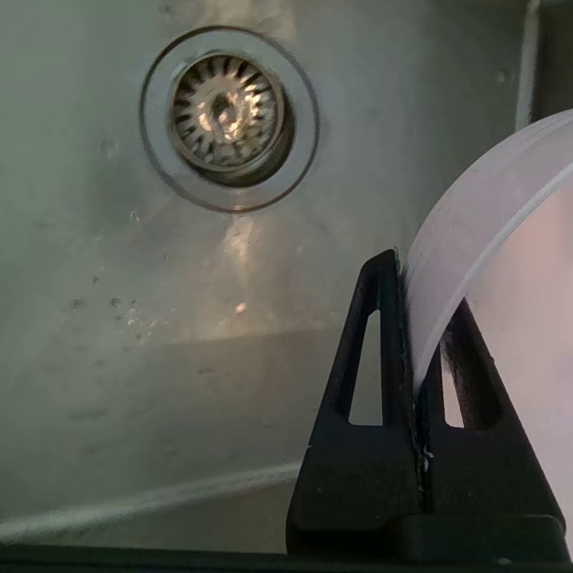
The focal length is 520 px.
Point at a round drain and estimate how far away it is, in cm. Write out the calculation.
Pixel: (229, 102)
Edge pixels: (162, 54), (294, 185)
Size in pixels = sqrt((294 - 162)**2 + (185 - 54)**2) = 186 px
Actual size ~ 12.0 cm
Depth = focal length * actual size / size in pixels = 520 * 12.0 / 186 = 33.5 cm
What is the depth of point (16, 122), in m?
0.31
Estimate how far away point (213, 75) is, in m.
0.34
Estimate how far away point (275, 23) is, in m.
0.35
